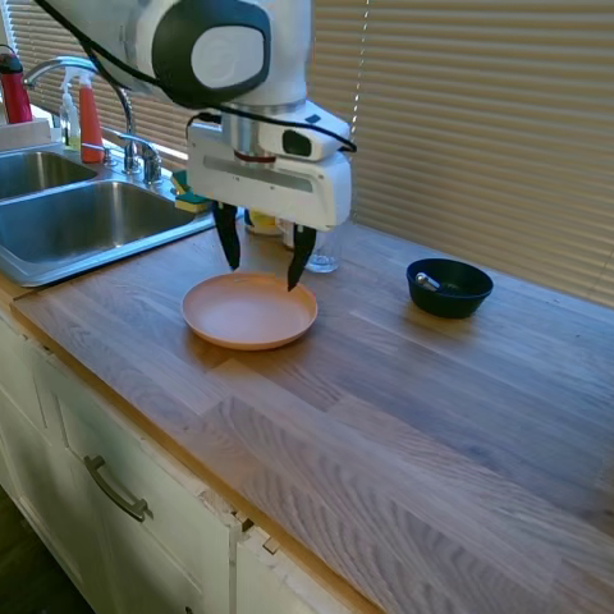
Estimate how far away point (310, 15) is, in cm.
45.2
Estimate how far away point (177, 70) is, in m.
0.393
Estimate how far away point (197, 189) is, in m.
0.601
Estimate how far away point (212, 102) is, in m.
0.427
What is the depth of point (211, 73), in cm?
40.3
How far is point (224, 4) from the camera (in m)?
0.386
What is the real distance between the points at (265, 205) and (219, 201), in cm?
7.2
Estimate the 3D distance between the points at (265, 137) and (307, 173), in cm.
5.5
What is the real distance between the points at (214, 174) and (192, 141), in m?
0.044
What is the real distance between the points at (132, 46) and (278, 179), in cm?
19.2
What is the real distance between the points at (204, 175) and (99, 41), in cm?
17.9
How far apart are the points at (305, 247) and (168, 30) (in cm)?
26.8
